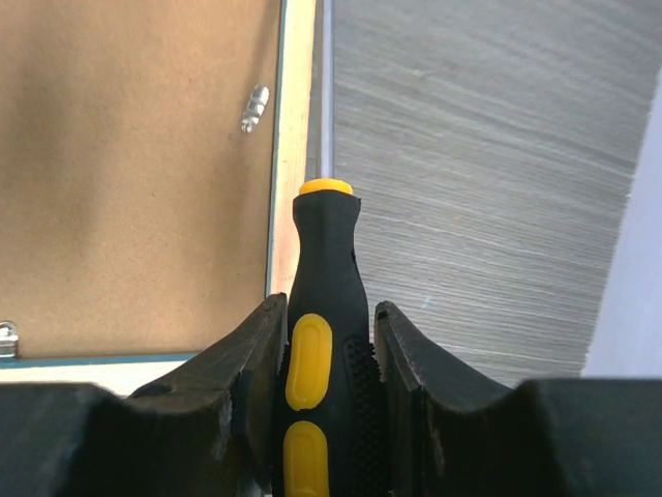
Q: farther from camera: the spot at (478,412) or the spot at (612,133)?
A: the spot at (612,133)
Q: How far is the spot at (495,352) from me, looking through this camera?
A: 29.1 centimetres
Q: distance from camera to the spot at (380,461)?
A: 10.3 centimetres
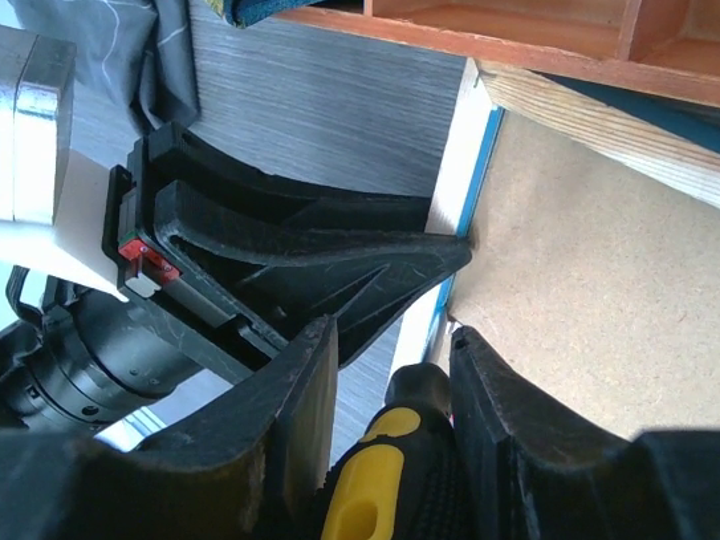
Q: farther from camera: the spot at (92,402) or the spot at (716,515)?
A: the spot at (92,402)
Q: How far is the spot at (358,280) from me, looking through this camera?
A: 22.7 centimetres
Q: distance from camera to the spot at (391,283)?
A: 23.4 centimetres
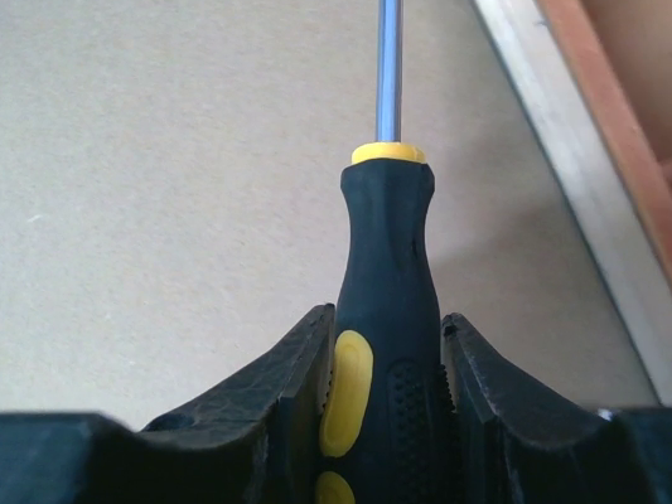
Q: farther from camera: the spot at (76,300) or the spot at (267,357)?
A: the spot at (76,300)
Q: How far is the spot at (322,85) from me, looking through this camera?
A: 18.1 centimetres
Q: distance from camera to the spot at (236,22)?
A: 19.2 centimetres
